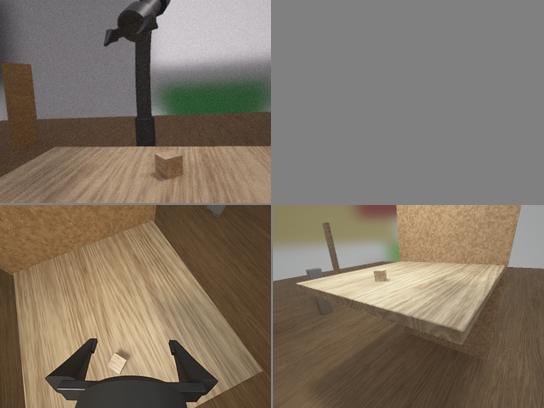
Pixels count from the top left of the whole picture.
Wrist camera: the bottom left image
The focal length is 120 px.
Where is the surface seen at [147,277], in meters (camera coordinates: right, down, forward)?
(0.047, -0.115, 0.469)

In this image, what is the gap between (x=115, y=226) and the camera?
52.6cm

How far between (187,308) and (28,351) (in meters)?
0.56

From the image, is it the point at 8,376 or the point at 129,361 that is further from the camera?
the point at 8,376

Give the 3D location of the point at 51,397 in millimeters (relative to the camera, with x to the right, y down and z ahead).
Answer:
(-246, 269, 353)

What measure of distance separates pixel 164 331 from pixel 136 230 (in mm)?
469

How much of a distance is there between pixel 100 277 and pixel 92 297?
0.09 metres

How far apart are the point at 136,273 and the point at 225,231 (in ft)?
4.82

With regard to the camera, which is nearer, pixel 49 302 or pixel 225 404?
pixel 49 302

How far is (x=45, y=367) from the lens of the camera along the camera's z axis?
38.3 cm

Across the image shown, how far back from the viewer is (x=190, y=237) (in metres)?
1.32

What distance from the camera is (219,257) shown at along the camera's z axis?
121.7cm

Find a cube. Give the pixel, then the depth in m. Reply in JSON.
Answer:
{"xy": [117, 363], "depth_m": 0.336}

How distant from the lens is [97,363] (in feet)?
1.24

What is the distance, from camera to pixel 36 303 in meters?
0.46

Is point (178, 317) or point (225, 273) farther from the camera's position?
point (225, 273)

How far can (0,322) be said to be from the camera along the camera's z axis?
1128 mm

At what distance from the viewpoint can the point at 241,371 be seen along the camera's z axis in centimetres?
34.5
